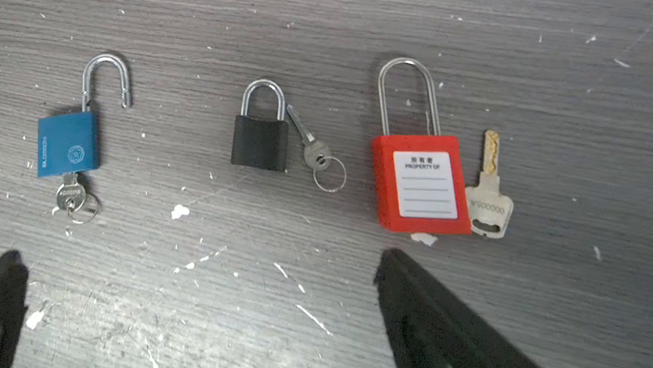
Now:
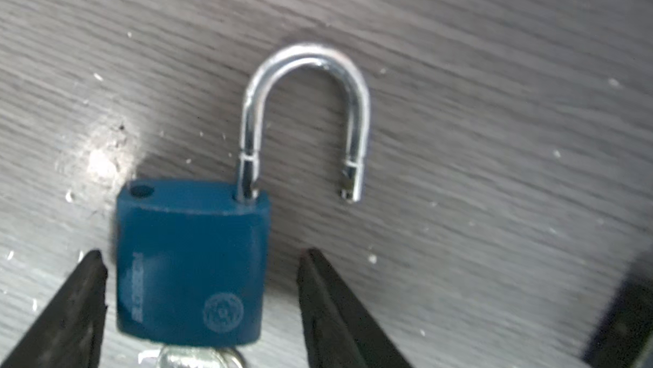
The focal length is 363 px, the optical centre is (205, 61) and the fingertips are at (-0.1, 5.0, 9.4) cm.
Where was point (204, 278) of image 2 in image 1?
[68, 140]
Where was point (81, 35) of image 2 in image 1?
[31, 72]
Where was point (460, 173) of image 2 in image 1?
[167, 91]
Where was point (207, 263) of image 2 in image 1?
[69, 134]
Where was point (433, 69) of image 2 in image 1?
[150, 56]
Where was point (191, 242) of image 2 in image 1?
[64, 127]
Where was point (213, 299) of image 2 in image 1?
[71, 148]
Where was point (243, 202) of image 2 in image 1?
[84, 111]
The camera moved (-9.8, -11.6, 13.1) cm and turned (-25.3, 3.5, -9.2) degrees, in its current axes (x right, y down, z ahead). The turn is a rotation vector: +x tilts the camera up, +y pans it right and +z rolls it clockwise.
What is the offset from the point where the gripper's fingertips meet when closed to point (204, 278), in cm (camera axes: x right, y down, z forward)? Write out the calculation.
In image 1: (68, 140)
Lens distortion: small
Corrected for the turn = (68, 140) rotated by (25.3, -3.5, 9.2) degrees = (41, -49)
Disparity in y = -49 - 278 = -327 px
Pixels from centre = -49 - 61 = -110 px
Depth = (focal length * move down - pixels from centre * move ahead) / disparity = (363 * (-11.6) - (-110) * 13.1) / (-327) = (-4210.8 - (-1441)) / (-327) = -2769.8 / (-327) = 8.5 cm
Right of the camera ~ 0.0 cm
Down from the camera ~ 4.7 cm
From the fingertips = (right, down, depth) - fingertips = (0.0, 4.7, 8.5) - (-0.1, 5.0, 9.4) = (0.1, -0.3, -0.9) cm
Between the fingers? yes
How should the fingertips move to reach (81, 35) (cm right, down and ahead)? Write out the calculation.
In image 1: (31, 72)
Lens distortion: small
Corrected for the turn = (31, 72) rotated by (25.3, -3.5, 9.2) degrees = (-4, -135)
Disparity in y = -135 - 35 = -170 px
Pixels from centre = -135 - 61 = -196 px
Depth = (focal length * move down - pixels from centre * move ahead) / disparity = (363 * (-11.6) - (-196) * 13.1) / (-170) = (-4210.8 - (-2567.6)) / (-170) = -1643.2 / (-170) = 9.7 cm
Right of the camera = (x - centre x) * depth / focal length = (81 - 205) * 9.7 / 363 = -3.3 cm
Down from the camera = (y - centre y) * depth / focal length = (35 - 61) * 9.7 / 363 = -0.7 cm
From the fingertips = (right, down, depth) - fingertips = (-3.3, -0.7, 9.7) - (-0.1, 5.0, 9.4) = (-3.2, -5.7, 0.3) cm
Between the fingers? no
